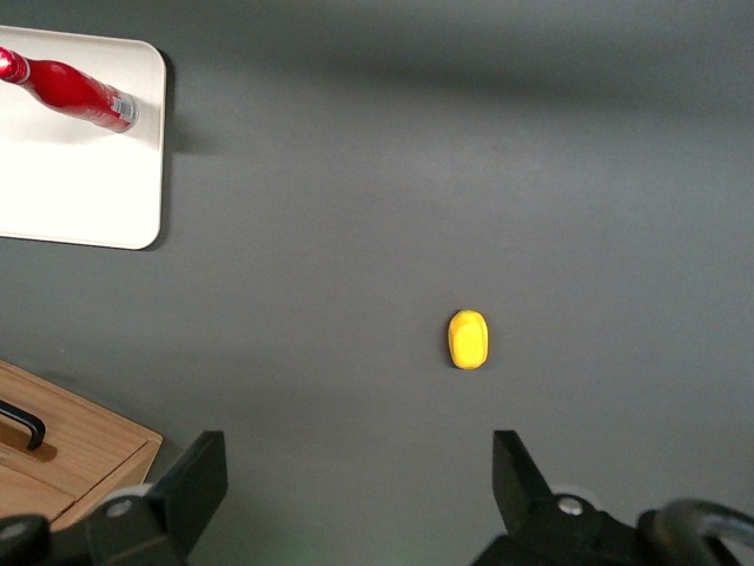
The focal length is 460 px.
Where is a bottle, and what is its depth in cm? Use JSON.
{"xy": [61, 87], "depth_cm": 45.7}
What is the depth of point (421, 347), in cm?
63.6
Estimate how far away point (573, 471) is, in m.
0.66
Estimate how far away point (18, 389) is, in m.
0.59
